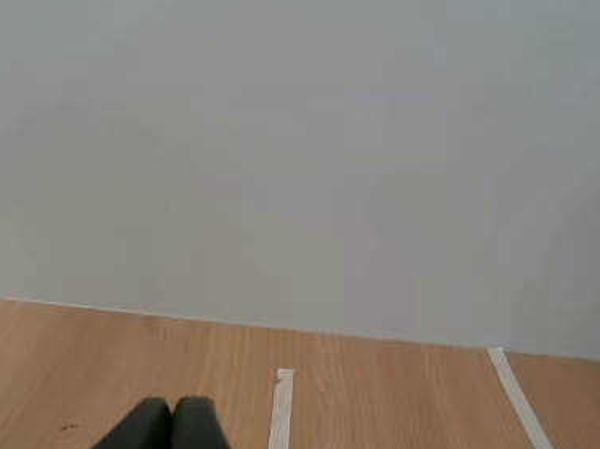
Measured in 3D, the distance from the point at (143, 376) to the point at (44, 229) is 5.9 in.
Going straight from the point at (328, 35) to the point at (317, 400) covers 9.6 in.
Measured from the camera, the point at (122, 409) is 15.1 in away.
